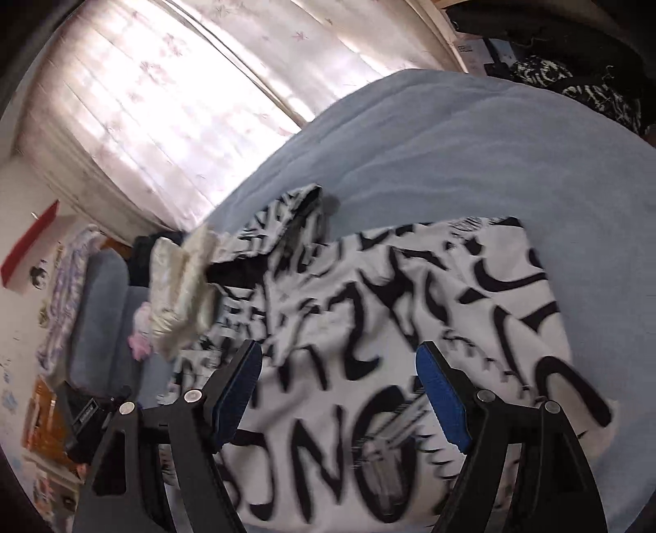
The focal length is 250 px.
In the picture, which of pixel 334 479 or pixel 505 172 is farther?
pixel 505 172

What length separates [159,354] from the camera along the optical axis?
0.75m

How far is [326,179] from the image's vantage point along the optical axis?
0.61 m

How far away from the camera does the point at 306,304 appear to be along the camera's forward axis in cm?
40.5

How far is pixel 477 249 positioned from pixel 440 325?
0.11 meters

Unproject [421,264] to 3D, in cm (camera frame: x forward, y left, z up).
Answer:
(30.5, -11.7, 1.7)

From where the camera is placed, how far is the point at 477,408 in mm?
69

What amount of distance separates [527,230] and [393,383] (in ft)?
0.82

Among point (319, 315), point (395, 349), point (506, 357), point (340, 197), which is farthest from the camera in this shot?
point (340, 197)

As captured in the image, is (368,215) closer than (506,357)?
No

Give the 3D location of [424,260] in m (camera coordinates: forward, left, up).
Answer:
(0.305, -0.121, 0.021)

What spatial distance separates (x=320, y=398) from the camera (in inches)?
11.64

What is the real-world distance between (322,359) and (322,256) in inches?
7.59

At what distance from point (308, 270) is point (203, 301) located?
15.16 inches

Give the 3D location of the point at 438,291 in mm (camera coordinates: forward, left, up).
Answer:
(271, -126, -16)

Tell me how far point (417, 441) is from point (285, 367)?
0.22 meters

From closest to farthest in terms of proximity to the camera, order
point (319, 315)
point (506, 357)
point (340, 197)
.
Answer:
point (506, 357) → point (319, 315) → point (340, 197)

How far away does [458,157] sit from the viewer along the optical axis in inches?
14.87

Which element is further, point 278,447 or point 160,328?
point 160,328

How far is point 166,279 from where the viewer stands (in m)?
0.64

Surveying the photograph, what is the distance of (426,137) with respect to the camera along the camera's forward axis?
462mm

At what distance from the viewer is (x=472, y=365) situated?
0.20 meters

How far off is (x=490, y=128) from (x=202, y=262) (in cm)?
82.1
